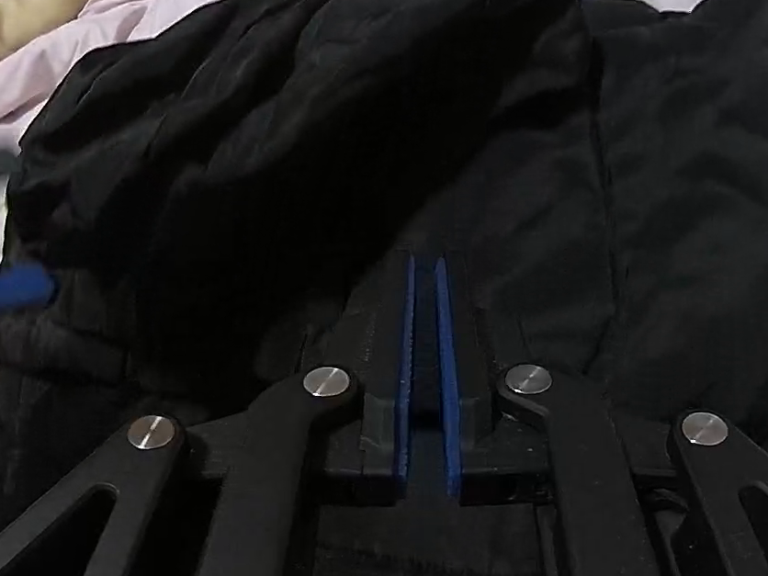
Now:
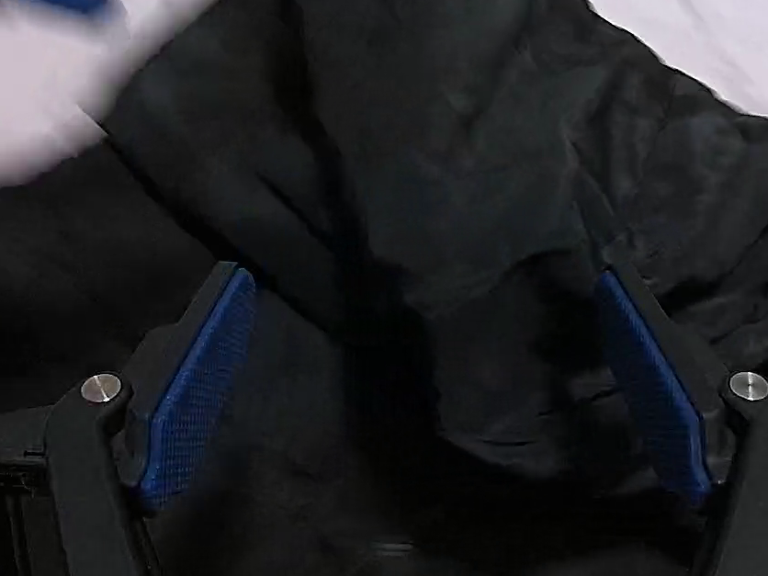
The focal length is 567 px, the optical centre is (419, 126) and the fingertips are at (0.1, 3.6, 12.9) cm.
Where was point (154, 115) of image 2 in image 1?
[7, 330]
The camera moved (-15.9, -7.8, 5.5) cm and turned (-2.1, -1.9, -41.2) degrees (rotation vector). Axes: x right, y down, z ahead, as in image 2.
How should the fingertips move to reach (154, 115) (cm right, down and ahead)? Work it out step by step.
In image 1: (7, 330)
Lens distortion: too large to triangulate
Depth by eye ≈ 23.4 cm
Right of the camera ≈ -11.9 cm
Down from the camera ≈ -0.5 cm
Offset = (right, down, depth) - fingertips = (-11.9, -0.5, 23.4) - (0.1, 3.6, 12.9) = (-12.0, -4.1, 10.5) cm
Would closing now pinch that exact spot? no
